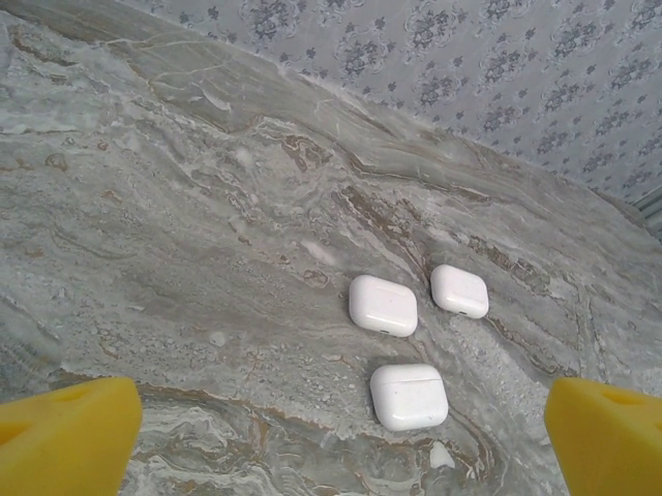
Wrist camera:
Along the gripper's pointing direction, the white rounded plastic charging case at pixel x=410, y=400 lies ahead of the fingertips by 5.3 inches.
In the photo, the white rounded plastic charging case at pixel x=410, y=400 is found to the right of the gripper.
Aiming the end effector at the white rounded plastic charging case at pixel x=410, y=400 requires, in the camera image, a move down.
